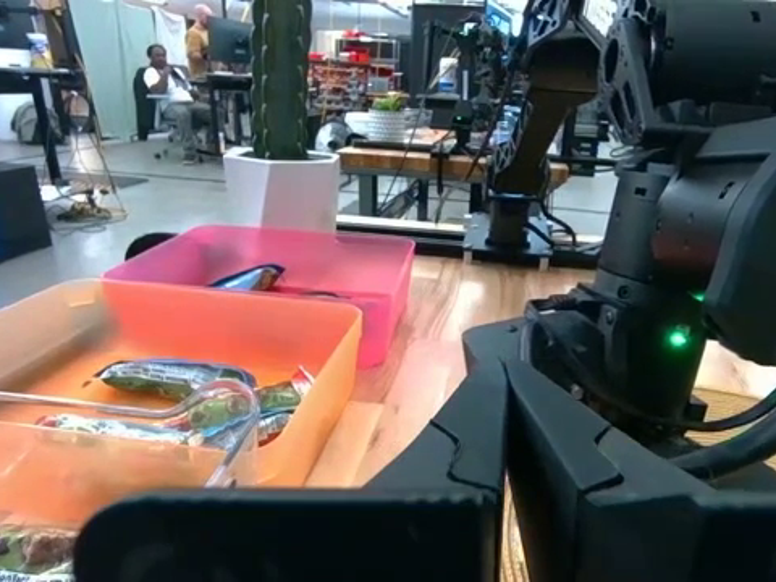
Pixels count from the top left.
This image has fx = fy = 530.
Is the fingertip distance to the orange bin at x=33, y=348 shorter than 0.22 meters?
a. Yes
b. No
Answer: b
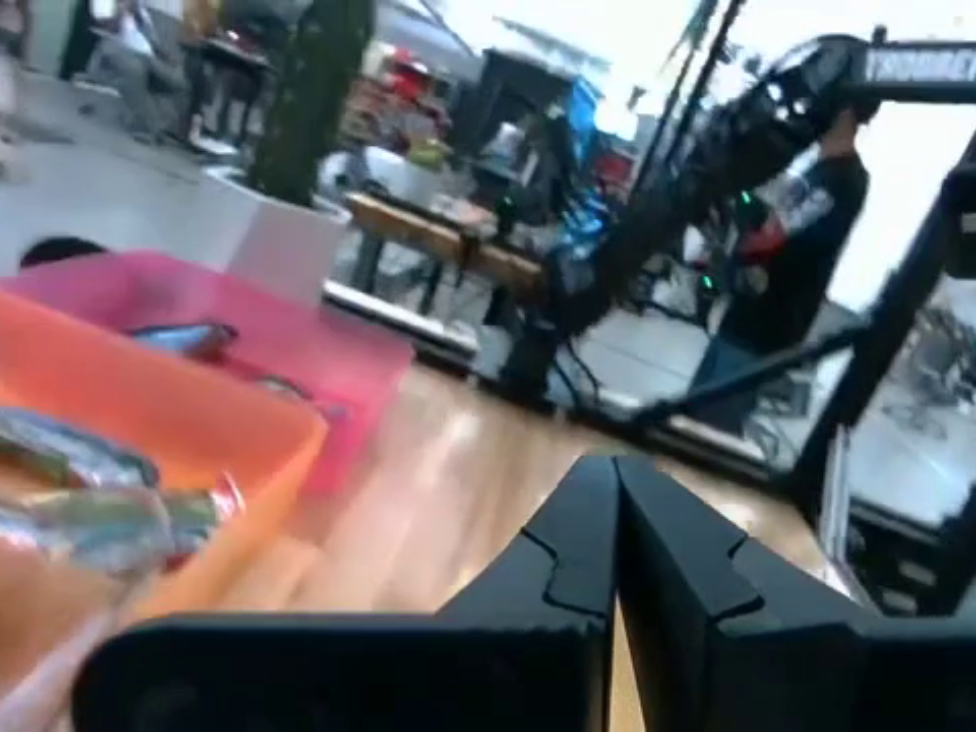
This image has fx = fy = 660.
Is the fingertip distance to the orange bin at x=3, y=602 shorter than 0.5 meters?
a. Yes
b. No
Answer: a
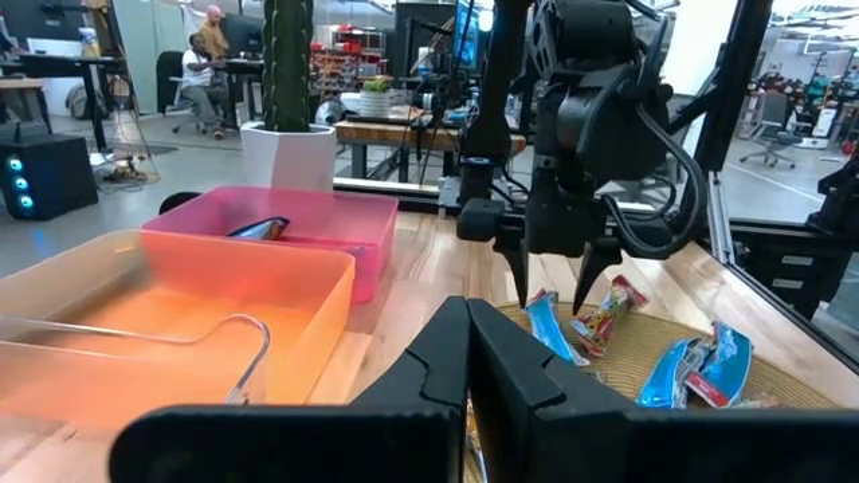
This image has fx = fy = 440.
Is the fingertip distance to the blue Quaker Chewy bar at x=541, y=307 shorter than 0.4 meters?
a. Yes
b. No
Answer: a
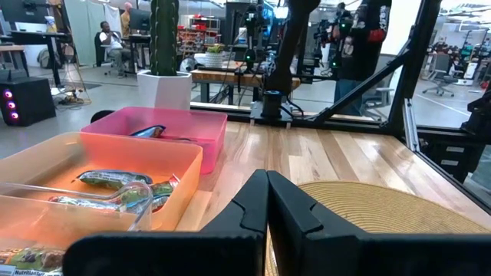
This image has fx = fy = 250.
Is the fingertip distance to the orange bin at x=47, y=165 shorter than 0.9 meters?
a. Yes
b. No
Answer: a
